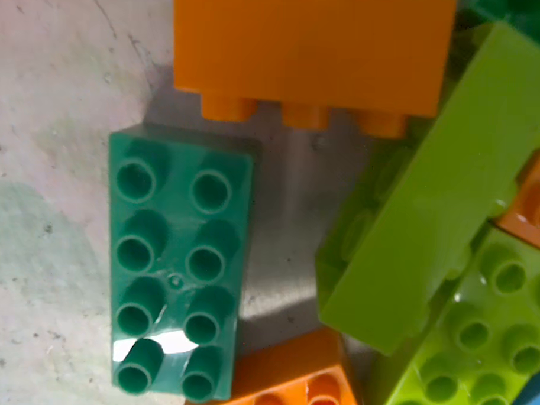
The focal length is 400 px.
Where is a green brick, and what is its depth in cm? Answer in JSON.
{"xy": [178, 174], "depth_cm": 8.9}
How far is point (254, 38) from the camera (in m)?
0.07
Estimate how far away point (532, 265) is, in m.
0.10
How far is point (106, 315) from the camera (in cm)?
12.4
